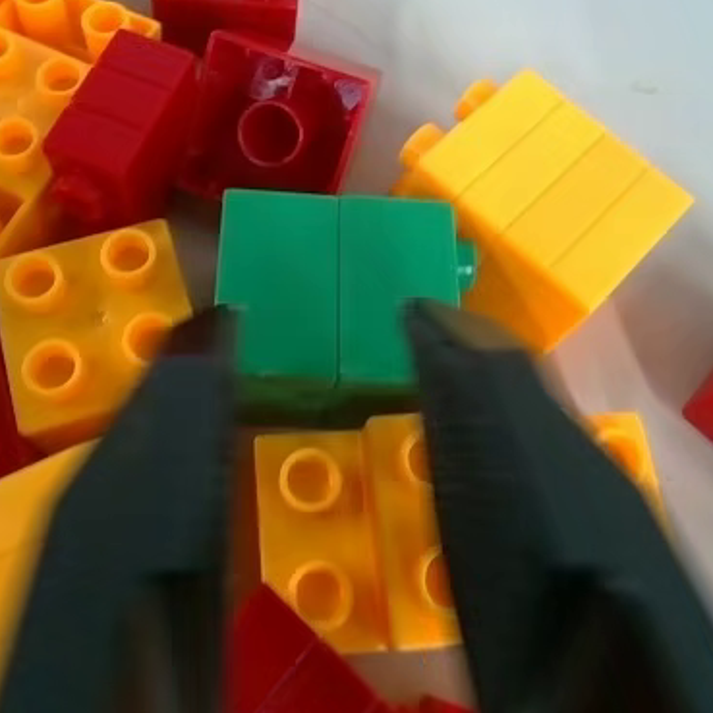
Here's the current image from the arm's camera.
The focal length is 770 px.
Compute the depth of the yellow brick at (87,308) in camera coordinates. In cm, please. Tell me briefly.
Estimated at 11.5 centimetres.

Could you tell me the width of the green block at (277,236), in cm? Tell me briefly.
Somewhere near 1.8 centimetres.

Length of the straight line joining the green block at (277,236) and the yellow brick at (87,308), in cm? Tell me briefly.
Close to 3.1 centimetres.

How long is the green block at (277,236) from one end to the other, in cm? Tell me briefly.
It comes to about 3.2 centimetres.

